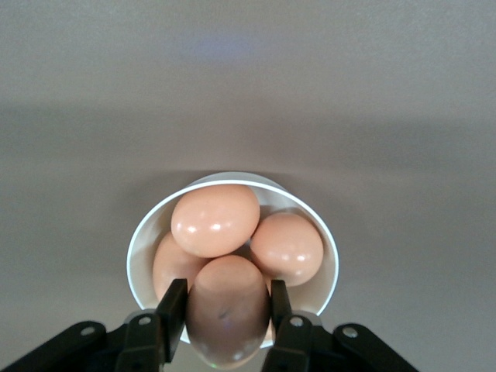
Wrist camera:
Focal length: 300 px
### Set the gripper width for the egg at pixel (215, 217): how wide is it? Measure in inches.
Looks like 1.9 inches.

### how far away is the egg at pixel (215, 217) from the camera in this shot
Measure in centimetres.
It's roughly 15.4 centimetres from the lens.

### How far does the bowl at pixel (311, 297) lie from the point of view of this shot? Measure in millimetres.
Roughly 180 millimetres.

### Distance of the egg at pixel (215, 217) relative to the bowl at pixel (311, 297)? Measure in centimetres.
Roughly 7.9 centimetres.

